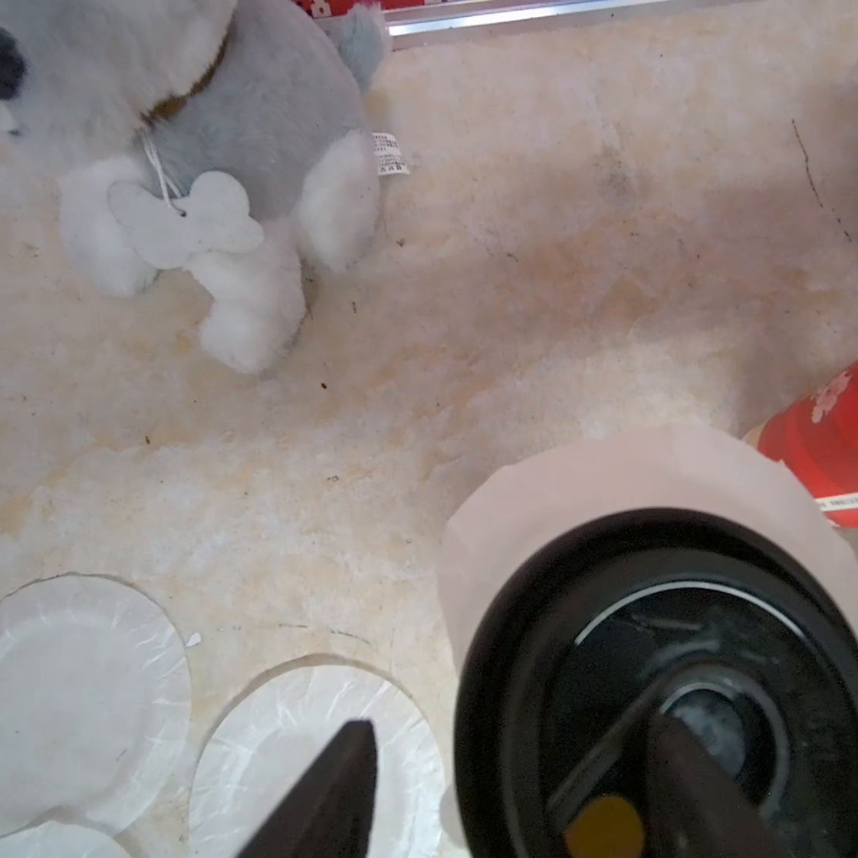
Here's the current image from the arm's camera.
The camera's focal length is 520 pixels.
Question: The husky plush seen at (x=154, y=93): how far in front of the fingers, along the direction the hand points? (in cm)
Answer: Approx. 13.5 centimetres

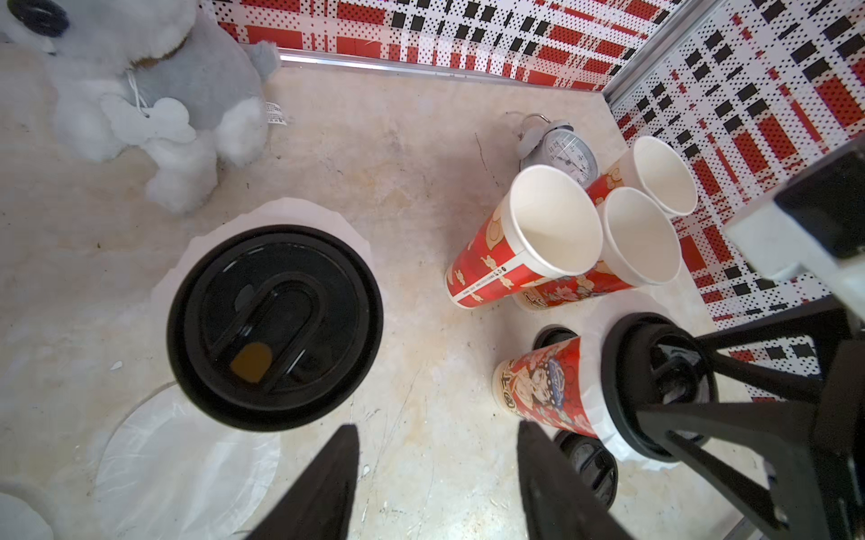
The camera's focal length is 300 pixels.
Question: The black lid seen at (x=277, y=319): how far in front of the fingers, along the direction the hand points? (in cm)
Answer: Approx. 4.6 centimetres

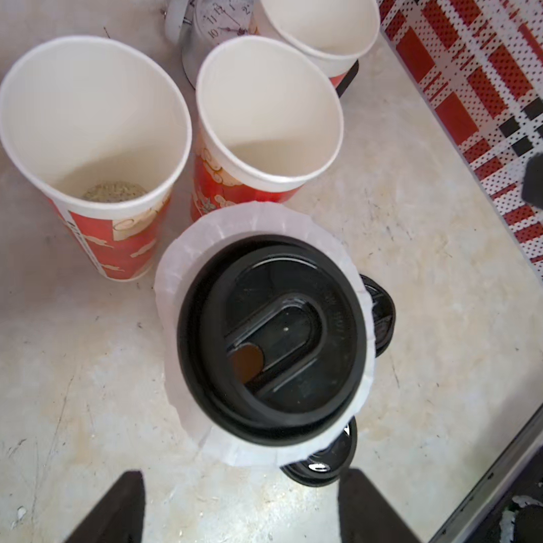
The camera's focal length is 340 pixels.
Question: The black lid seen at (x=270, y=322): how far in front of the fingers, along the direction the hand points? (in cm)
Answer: Approx. 6.4 centimetres

